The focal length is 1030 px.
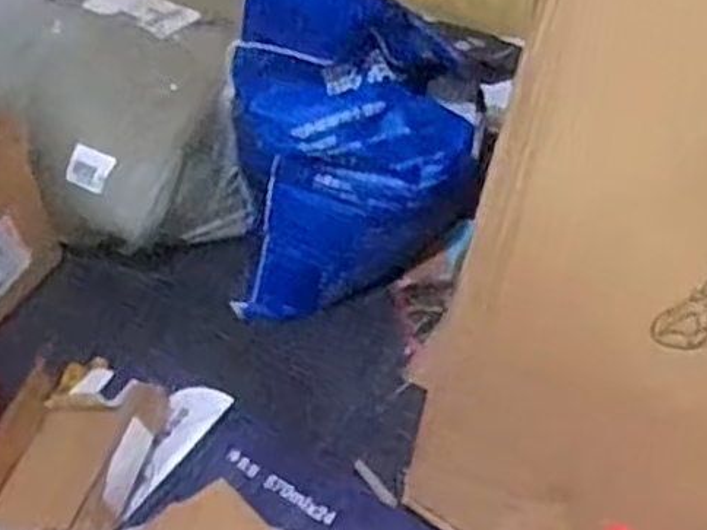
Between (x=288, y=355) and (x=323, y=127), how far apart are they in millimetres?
266

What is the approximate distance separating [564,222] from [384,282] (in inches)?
16.42

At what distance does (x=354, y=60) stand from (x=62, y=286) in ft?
1.420

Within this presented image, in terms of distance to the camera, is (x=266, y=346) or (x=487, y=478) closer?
(x=487, y=478)

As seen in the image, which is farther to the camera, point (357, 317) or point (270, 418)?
point (357, 317)

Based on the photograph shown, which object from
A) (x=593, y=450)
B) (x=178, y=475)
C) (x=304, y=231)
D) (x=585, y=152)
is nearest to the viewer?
(x=585, y=152)

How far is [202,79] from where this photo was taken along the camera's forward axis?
3.718ft

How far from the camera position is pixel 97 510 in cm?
85.8

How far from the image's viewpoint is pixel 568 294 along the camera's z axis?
2.364 feet

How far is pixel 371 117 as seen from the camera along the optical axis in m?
0.946

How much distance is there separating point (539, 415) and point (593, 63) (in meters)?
0.270

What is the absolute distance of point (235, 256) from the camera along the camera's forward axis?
1127 millimetres

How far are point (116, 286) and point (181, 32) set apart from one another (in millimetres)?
313

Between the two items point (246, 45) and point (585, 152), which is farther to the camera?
point (246, 45)

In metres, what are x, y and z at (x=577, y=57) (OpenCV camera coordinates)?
(0.141, -0.130, 0.642)

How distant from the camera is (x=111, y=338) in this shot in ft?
3.589

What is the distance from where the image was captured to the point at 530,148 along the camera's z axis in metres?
0.678

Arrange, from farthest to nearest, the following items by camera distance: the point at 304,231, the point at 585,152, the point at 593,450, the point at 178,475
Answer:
the point at 304,231 → the point at 178,475 → the point at 593,450 → the point at 585,152

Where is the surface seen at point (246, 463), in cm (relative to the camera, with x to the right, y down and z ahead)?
(-9.4, 17.5, 91.3)

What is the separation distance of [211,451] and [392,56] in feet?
1.283

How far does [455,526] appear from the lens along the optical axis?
0.839 m

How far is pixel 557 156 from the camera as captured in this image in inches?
26.57

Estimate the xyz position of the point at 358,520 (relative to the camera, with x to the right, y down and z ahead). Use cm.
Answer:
(0.5, 21.7, 87.6)
